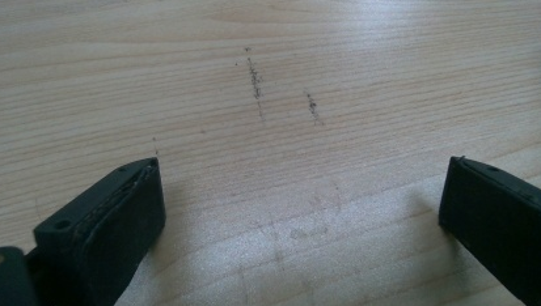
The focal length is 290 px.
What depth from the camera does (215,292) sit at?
88 mm

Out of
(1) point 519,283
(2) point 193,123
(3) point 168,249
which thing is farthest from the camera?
(2) point 193,123

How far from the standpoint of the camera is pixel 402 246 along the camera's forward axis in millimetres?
93

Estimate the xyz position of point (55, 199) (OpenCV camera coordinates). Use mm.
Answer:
(-78, 17, 103)

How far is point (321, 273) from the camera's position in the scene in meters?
0.090

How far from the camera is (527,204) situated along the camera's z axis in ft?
0.198

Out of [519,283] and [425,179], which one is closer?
[519,283]

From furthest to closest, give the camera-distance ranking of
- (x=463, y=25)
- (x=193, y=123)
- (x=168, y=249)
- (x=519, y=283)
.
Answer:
(x=463, y=25) > (x=193, y=123) > (x=168, y=249) > (x=519, y=283)

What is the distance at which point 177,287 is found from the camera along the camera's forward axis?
0.089 meters

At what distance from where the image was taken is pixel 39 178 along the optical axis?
0.350ft

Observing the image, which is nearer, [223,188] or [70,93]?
[223,188]

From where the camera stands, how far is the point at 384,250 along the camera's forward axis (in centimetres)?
9.2

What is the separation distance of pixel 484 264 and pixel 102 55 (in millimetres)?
165

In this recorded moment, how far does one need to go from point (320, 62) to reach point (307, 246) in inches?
3.18

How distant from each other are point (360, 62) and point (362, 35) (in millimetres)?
17

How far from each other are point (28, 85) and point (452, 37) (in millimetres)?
196

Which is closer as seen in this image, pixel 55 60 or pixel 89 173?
pixel 89 173

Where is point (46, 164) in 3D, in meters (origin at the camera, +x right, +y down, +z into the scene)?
(-0.086, 0.004, 0.109)

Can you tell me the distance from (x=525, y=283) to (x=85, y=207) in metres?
0.098

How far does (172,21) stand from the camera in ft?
0.466

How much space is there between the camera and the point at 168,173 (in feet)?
0.349

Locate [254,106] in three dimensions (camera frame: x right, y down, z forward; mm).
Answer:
(-7, -19, 119)

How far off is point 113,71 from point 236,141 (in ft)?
0.226
